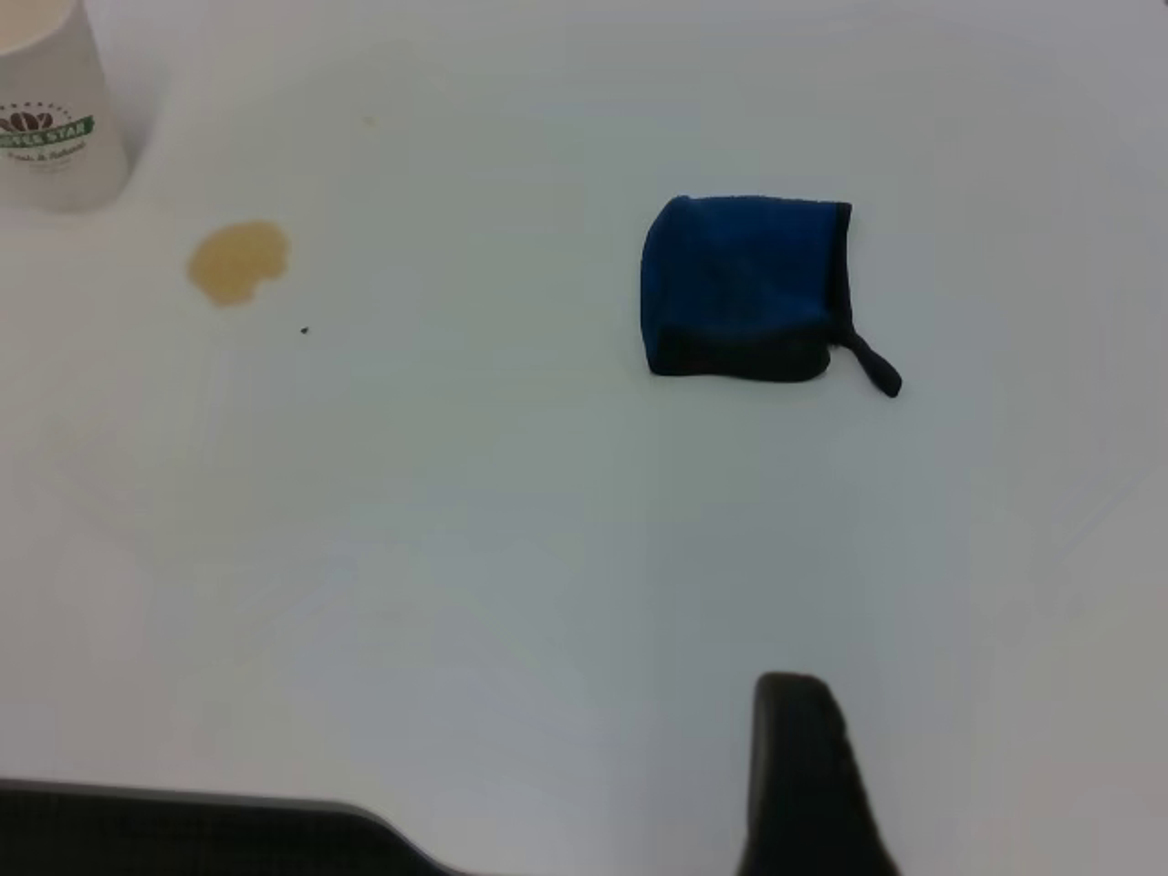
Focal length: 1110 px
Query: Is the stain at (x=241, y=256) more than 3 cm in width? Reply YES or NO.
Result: YES
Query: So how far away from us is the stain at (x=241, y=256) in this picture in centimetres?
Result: 62.6 cm
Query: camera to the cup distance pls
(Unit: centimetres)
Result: 60.1 cm
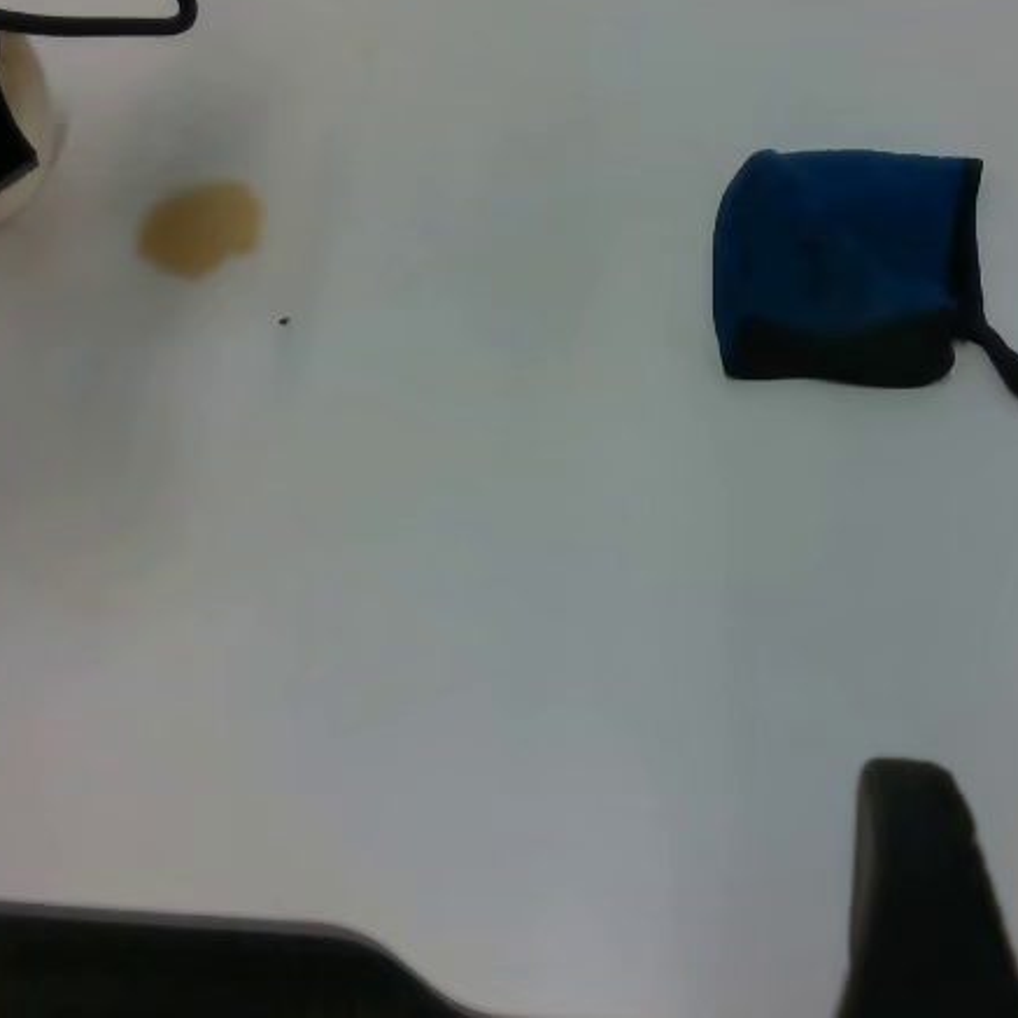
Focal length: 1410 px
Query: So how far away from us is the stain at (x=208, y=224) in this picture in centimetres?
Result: 62.7 cm
